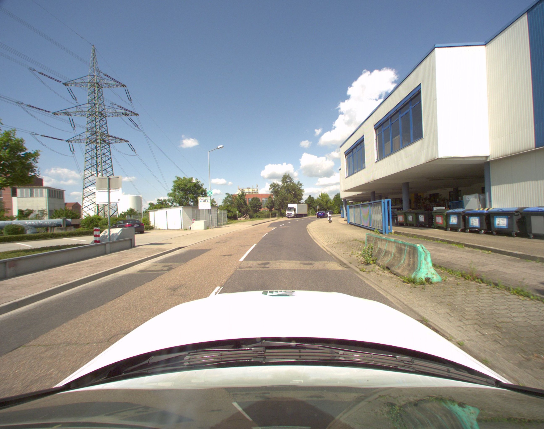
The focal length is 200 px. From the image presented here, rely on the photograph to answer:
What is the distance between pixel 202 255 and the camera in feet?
26.5

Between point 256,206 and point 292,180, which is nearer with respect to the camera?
point 292,180

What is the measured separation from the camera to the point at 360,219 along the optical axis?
1745cm

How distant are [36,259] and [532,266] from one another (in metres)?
12.6

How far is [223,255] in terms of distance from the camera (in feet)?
25.4

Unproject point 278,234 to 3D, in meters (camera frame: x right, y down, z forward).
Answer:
(0.17, 1.55, 14.77)

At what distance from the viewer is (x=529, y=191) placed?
33.0ft

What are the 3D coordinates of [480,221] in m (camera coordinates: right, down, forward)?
(11.46, 0.47, 11.39)

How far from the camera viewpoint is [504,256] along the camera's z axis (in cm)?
534

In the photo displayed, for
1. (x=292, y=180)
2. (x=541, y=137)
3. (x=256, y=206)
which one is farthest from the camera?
(x=256, y=206)

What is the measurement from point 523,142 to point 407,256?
36.8ft

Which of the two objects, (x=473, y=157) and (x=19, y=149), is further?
(x=473, y=157)

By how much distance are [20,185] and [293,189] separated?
51.7 meters

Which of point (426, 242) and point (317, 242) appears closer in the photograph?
point (426, 242)

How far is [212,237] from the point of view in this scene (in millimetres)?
14617

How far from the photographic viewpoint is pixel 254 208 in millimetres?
69422

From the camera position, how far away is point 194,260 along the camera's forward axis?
7155 millimetres

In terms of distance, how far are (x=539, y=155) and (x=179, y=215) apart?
2762cm

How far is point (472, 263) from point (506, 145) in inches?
402

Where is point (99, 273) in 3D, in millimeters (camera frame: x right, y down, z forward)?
(-4807, 1627, 5557)

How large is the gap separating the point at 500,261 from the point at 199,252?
31.9ft

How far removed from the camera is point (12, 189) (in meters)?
6.28

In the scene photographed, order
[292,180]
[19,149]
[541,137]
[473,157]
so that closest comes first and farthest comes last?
1. [19,149]
2. [541,137]
3. [473,157]
4. [292,180]
